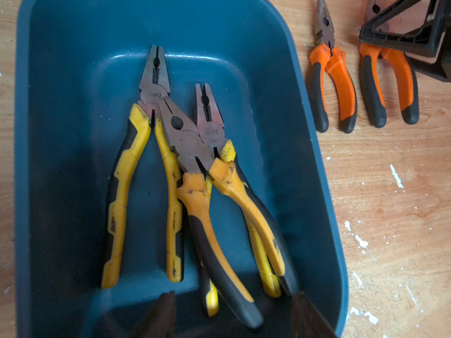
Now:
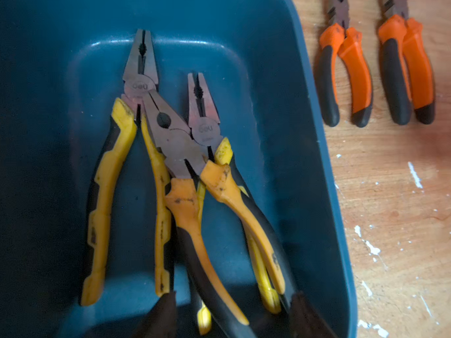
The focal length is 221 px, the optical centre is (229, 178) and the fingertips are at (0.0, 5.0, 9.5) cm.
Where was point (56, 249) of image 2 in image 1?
[79, 236]
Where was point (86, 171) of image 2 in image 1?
[105, 168]
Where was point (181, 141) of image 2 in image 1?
[192, 141]
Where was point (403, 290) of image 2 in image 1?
[390, 280]
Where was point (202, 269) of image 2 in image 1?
[212, 252]
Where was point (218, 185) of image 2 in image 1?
[225, 178]
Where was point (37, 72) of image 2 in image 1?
[67, 81]
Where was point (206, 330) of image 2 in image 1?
[214, 311]
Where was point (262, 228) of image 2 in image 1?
[264, 217]
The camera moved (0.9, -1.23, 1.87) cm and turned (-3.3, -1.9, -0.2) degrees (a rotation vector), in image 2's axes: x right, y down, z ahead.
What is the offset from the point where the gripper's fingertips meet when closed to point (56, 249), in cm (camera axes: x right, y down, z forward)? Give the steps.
In image 1: (79, 236)
Lens distortion: small
With the camera's turn undone = (79, 236) rotated by (3.3, 1.9, 0.2) degrees = (91, 221)
Disparity in x = 91 - 56 = 35 px
Pixels from centre = 91 - 229 = -138 px
Depth = (focal length * move right - pixels from centre * move ahead) / disparity = (221 * 0.9 - (-138) * 1.87) / 35 = (198.9 - (-258.06)) / 35 = 456.96 / 35 = 13.1 cm
Right of the camera ≈ -10.3 cm
Down from the camera ≈ 4.0 cm
From the fingertips = (right, down, depth) - fingertips = (-10.3, 4.0, 13.1) - (0.0, 5.0, 9.5) = (-10.3, -1.0, 3.6) cm
If I closed now, would that point be between the fingertips? no
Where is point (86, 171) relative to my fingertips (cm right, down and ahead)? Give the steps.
In image 1: (105, 168)
Lens distortion: small
With the camera's turn undone = (105, 168) rotated by (3.3, 1.9, 0.2) degrees = (114, 155)
Disparity in x = 114 - 86 = 28 px
Pixels from centre = 114 - 229 = -115 px
Depth = (focal length * move right - pixels from centre * move ahead) / disparity = (221 * 0.9 - (-115) * 1.87) / 28 = (198.9 - (-215.05)) / 28 = 413.95 / 28 = 14.8 cm
Right of the camera = (x - centre x) * depth / focal length = (86 - 229) * 14.8 / 221 = -9.6 cm
Down from the camera = (y - centre y) * depth / focal length = (171 - 178) * 14.8 / 221 = -0.5 cm
From the fingertips = (right, down, depth) - fingertips = (-9.6, -0.5, 14.8) - (0.0, 5.0, 9.5) = (-9.6, -5.5, 5.3) cm
If I closed now, would that point be between the fingertips? no
